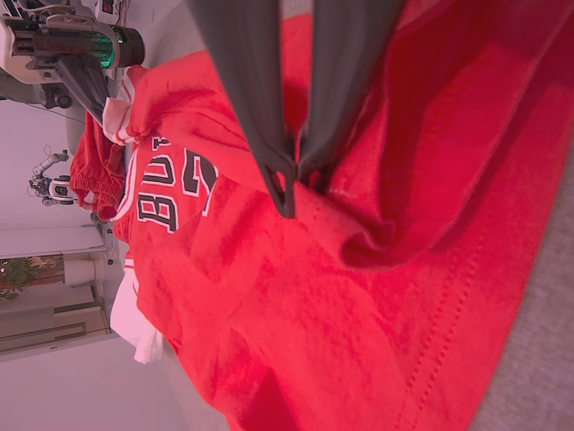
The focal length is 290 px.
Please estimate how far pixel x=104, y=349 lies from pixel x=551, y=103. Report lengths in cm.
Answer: 91.2cm
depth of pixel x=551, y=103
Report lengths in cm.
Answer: 5.8cm
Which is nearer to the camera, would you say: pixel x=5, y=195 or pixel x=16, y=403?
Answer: pixel x=16, y=403
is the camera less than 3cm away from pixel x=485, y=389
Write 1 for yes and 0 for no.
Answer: 0
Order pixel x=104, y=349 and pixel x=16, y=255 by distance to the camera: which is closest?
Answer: pixel x=104, y=349
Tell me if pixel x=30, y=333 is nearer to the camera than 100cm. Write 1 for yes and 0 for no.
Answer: 0
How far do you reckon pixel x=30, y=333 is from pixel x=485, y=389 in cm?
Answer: 392.3cm
